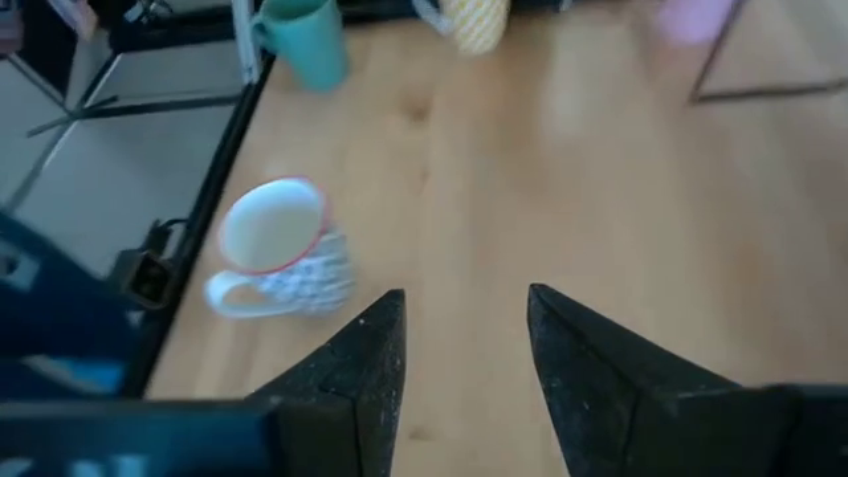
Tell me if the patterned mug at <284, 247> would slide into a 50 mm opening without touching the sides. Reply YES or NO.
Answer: NO.
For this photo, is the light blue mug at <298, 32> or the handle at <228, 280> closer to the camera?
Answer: Of the handle at <228, 280> and the light blue mug at <298, 32>, the one nearer the lens is the handle.
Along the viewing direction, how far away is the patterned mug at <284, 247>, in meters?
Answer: The estimated depth of the patterned mug at <284, 247> from the camera is 0.334 m.
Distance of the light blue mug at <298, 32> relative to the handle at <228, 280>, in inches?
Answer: Between the handle at <228, 280> and the light blue mug at <298, 32>, the distance is 12.5 in.
